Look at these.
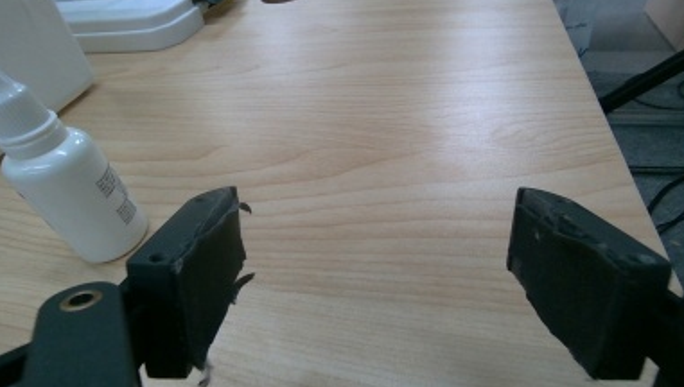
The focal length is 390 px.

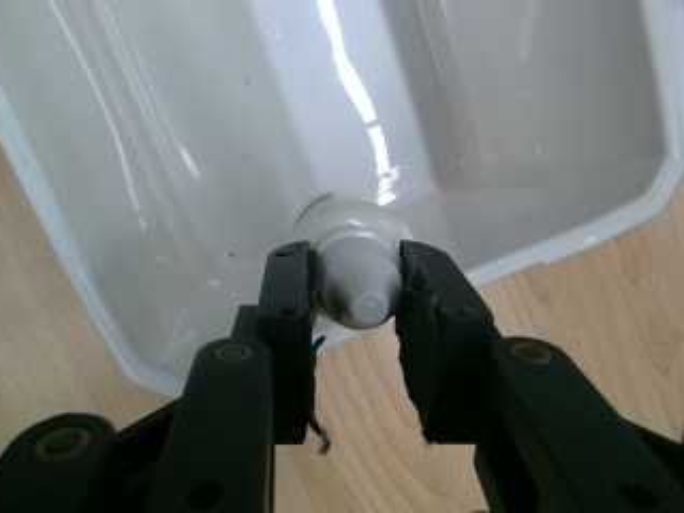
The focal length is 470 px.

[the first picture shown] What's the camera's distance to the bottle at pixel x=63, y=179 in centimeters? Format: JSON {"value_cm": 13.9}
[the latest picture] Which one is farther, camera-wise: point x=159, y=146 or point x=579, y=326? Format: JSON {"value": "point x=579, y=326"}
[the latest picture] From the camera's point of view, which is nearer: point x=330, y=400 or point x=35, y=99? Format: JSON {"value": "point x=35, y=99"}
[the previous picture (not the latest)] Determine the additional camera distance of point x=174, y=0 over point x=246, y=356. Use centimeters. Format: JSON {"value_cm": 22.0}
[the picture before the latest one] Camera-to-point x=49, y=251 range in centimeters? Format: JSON {"value_cm": 17.4}
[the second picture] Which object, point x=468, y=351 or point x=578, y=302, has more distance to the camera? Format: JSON {"value": "point x=578, y=302"}
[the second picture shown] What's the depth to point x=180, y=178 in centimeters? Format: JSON {"value_cm": 23.7}
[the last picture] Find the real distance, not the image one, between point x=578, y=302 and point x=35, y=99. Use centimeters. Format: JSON {"value_cm": 28.6}
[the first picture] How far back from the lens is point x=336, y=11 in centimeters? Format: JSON {"value_cm": 35.1}
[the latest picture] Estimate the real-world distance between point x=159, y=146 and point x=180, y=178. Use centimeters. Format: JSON {"value_cm": 1.9}
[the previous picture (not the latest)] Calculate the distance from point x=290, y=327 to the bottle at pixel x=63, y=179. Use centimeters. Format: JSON {"value_cm": 9.6}
